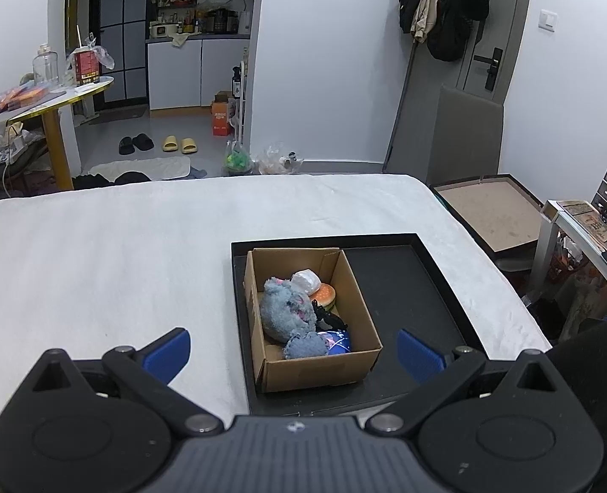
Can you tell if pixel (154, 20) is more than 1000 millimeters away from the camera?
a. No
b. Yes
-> b
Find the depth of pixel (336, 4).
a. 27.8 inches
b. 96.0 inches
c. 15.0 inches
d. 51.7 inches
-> d
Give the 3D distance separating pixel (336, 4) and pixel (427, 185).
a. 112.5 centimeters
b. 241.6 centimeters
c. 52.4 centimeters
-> a
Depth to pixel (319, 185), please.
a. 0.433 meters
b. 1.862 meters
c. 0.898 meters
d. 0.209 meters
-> c
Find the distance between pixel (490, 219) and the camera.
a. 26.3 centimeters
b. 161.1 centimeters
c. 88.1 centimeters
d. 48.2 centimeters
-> c
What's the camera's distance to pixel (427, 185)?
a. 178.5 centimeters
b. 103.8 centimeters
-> b
